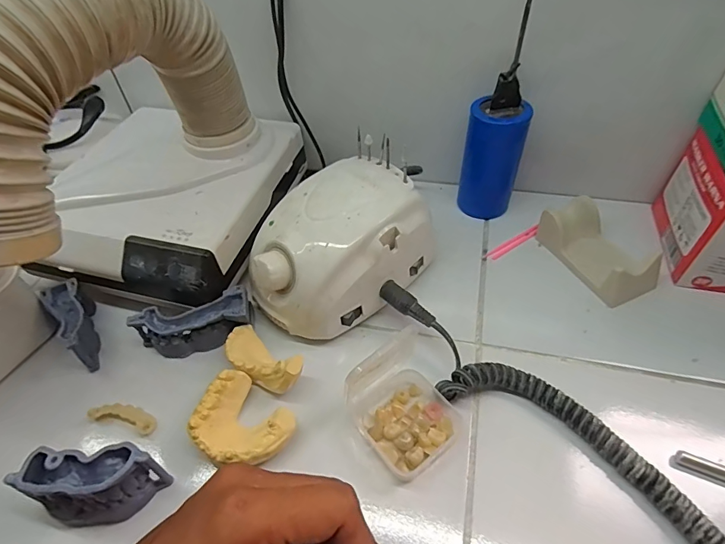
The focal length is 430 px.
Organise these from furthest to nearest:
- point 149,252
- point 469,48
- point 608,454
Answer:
point 469,48 > point 149,252 > point 608,454

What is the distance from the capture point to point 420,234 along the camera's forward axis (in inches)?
13.38

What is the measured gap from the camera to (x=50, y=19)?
0.193 m

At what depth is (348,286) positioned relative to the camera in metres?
0.307

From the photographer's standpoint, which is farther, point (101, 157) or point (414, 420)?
point (101, 157)

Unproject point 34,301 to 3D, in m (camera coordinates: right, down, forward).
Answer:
(-0.257, 0.023, 0.325)

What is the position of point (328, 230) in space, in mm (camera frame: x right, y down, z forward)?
(-25, -30, 307)

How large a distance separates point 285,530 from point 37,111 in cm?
22.7

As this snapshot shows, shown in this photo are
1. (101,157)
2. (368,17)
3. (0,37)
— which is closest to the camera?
(0,37)

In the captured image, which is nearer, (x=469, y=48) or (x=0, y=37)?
(x=0, y=37)

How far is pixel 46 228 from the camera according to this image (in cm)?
21.4

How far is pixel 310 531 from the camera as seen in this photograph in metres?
0.189

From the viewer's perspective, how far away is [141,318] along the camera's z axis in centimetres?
31.4

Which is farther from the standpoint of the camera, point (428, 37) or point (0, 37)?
point (428, 37)

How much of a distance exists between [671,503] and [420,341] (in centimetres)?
17.2

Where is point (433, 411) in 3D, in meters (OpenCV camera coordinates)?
(0.047, 0.094, 0.289)

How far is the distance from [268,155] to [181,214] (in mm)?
97

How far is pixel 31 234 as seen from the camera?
0.206 meters

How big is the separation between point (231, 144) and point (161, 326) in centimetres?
16.6

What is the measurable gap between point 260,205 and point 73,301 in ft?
0.543

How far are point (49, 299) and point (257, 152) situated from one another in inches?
8.14

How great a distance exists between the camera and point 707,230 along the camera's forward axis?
316mm

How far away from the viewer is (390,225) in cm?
31.5
